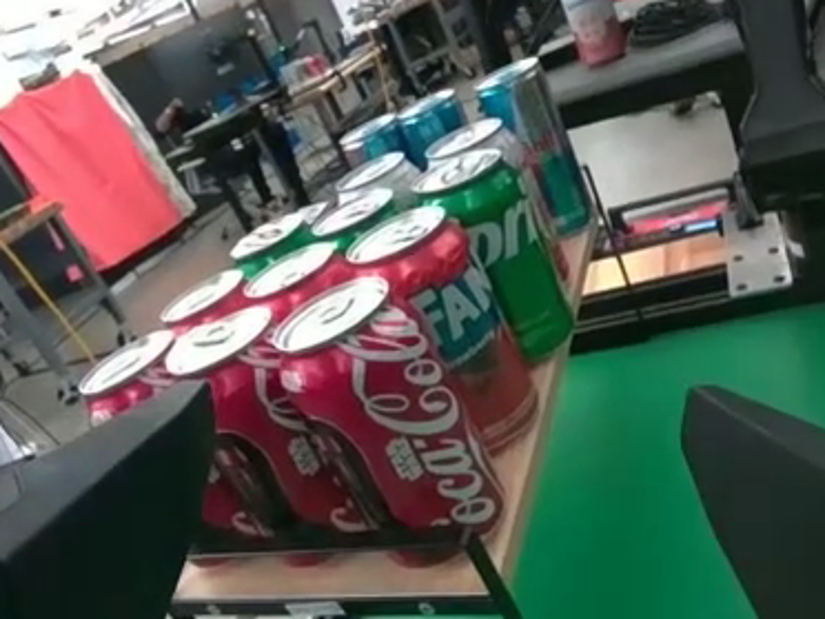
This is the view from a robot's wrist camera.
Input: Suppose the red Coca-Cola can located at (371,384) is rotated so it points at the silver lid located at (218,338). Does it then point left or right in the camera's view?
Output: left
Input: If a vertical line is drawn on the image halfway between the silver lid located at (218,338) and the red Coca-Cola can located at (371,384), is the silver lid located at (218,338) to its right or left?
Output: left
